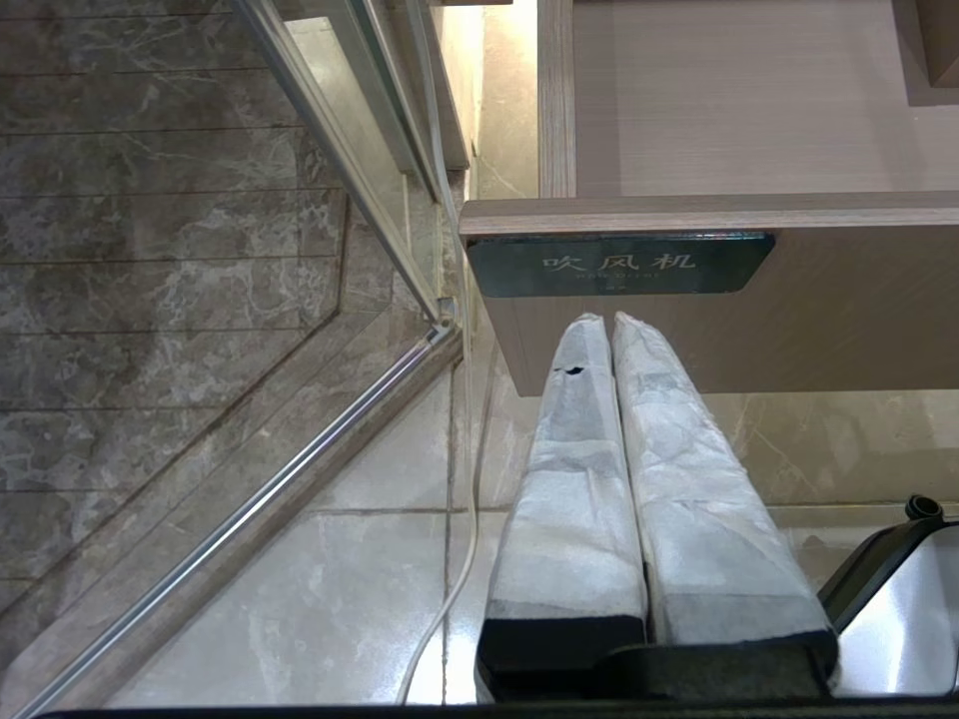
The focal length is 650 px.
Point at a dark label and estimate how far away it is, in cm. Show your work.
Pixel: (620, 265)
Endpoints: (472, 267), (762, 261)
Span in pixels = sqrt((762 - 472)^2 + (267 - 261)^2) = 290 px
Real span ≈ 9.8 cm
Distance = focal length * real span / span in pixels = 650 * 9.8 / 290 = 22.0 cm
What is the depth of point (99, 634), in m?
0.527
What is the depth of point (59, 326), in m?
0.610
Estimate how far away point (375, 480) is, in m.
0.590
